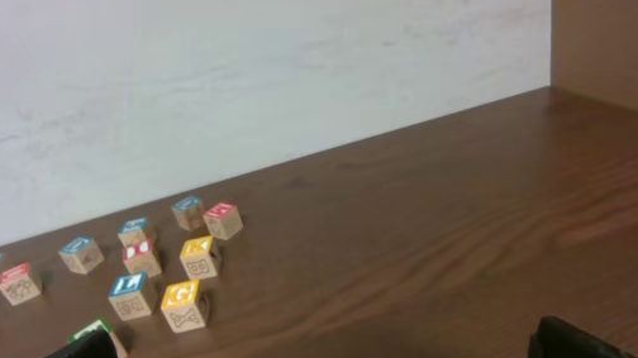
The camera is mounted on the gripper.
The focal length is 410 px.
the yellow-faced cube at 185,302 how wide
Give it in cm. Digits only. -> 3.9
